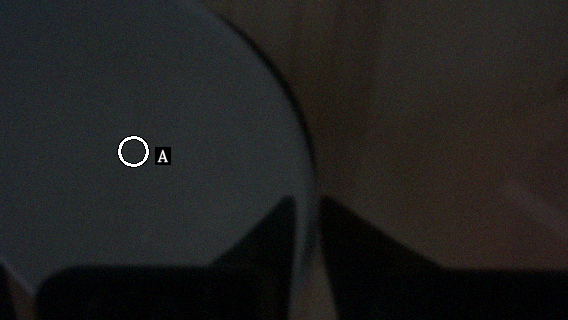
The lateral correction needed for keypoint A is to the left.
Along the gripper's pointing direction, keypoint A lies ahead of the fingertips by 7 centimeters.
